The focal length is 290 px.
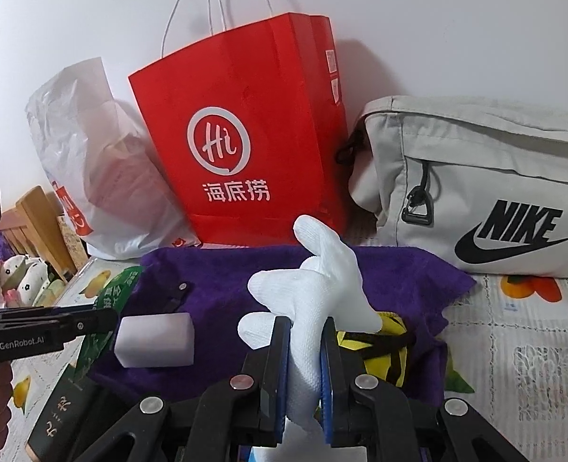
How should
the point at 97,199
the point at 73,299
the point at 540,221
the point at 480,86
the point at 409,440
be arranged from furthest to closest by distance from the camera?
the point at 73,299 > the point at 97,199 > the point at 480,86 > the point at 540,221 > the point at 409,440

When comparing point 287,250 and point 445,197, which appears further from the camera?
point 287,250

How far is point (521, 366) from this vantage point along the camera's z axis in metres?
0.17

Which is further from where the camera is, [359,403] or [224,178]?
[224,178]

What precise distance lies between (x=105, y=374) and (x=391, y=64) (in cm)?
49.6

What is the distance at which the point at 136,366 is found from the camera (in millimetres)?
250

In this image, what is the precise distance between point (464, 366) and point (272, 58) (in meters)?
0.33

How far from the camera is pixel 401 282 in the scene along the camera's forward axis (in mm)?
267

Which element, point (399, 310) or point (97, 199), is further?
point (97, 199)

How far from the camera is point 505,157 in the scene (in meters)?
0.21

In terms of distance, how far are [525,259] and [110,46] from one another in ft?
2.35

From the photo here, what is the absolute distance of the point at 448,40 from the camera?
0.858 ft

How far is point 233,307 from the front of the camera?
0.32 metres

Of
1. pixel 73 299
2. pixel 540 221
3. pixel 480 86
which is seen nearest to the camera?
pixel 540 221

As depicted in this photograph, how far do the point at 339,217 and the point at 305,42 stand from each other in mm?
205

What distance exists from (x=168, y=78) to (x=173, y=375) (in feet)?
1.05

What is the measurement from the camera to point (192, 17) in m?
0.34

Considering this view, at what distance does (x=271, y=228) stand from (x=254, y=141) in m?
0.11

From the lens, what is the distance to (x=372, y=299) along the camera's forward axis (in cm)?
27.6

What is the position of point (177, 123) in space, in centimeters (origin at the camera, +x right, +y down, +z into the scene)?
(-12.9, -13.0, 31.9)

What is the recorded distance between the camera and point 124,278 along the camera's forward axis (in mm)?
233

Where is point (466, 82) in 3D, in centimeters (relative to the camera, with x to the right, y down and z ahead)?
(22.7, -19.6, 28.3)

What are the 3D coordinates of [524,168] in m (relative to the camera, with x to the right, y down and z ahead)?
(0.223, -0.064, 0.200)
